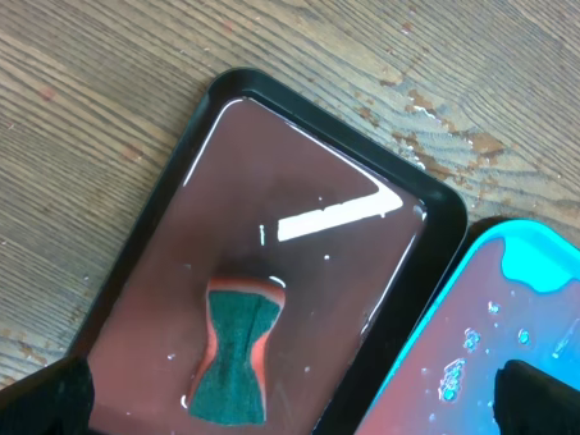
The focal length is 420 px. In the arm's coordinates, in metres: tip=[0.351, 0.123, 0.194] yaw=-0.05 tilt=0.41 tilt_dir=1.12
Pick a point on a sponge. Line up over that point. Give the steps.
Sponge: at (246, 300)
Going straight down, the gripper lands at: (245, 255)
Error right in the picture ≈ -0.001 m
Error up in the picture ≈ -0.025 m
Picture right, in the arm's axes = (cos(yaw), sin(yaw)) = (cos(-0.05), sin(-0.05)) = (0.999, -0.050)
Picture up, in the arm's axes = (-sin(yaw), cos(yaw)) = (0.050, 0.999)
Move = error right × picture right + error up × picture up = -0.001 × (0.999, -0.050) + (-0.025) × (0.050, 0.999) = (-0.002, -0.025) m
New position = tip + move = (0.351, 0.123) + (-0.002, -0.025) = (0.349, 0.098) m
Distance to move = √((-0.002)² + (-0.025)²) = 0.025 m
Lined up to begin with (within 0.02 m)? 0.025 ≥ 0.02, so no
